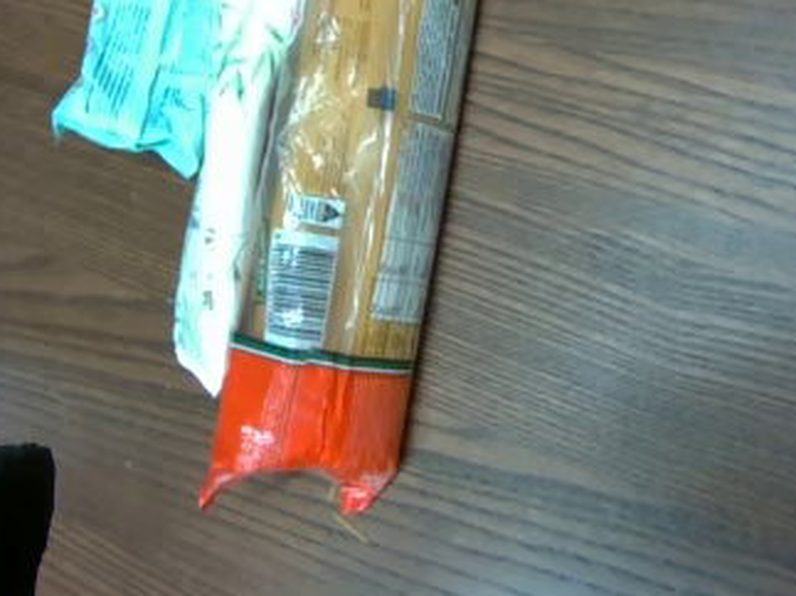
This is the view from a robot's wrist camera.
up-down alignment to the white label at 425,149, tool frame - Down: 4.8 centimeters
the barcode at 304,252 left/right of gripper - Left
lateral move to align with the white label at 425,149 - Left: 0.4 centimeters
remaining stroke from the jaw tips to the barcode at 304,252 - 20.1 centimeters
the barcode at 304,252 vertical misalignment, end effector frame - Down: 7.6 centimeters
